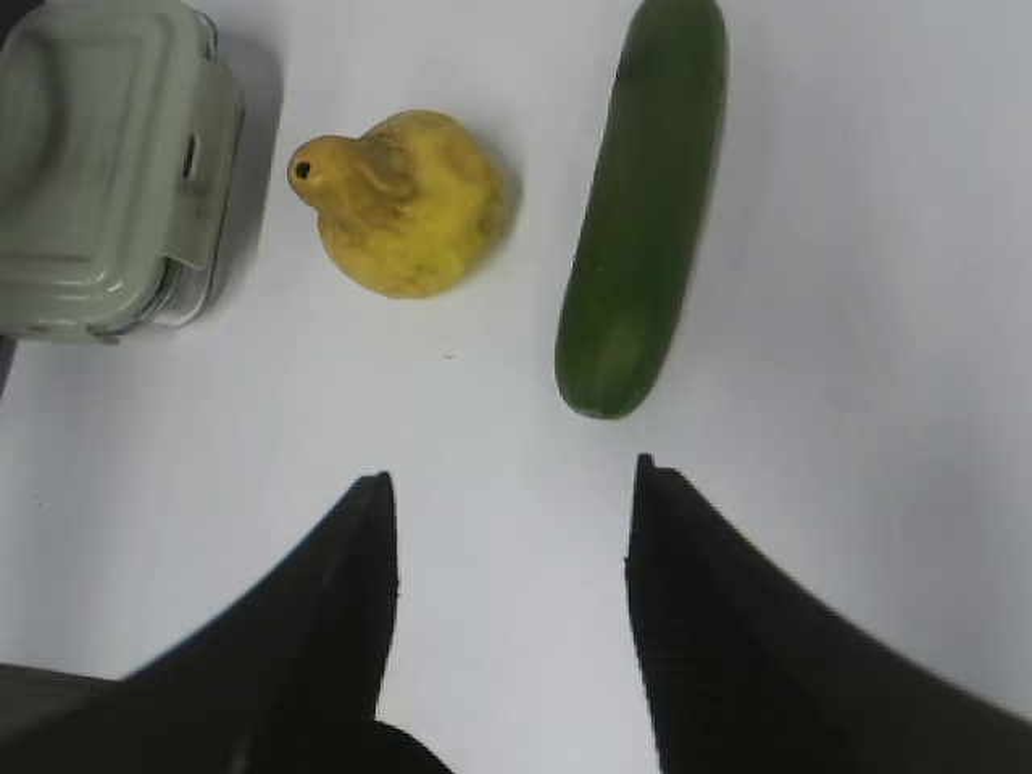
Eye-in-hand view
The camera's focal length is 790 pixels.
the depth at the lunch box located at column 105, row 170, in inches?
~12.4 inches.
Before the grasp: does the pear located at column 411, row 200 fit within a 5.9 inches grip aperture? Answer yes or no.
Yes.
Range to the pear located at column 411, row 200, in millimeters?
~281 millimeters.
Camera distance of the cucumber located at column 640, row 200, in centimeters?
~28.6 centimeters.
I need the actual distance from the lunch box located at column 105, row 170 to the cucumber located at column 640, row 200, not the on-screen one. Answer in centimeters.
~21.0 centimeters.
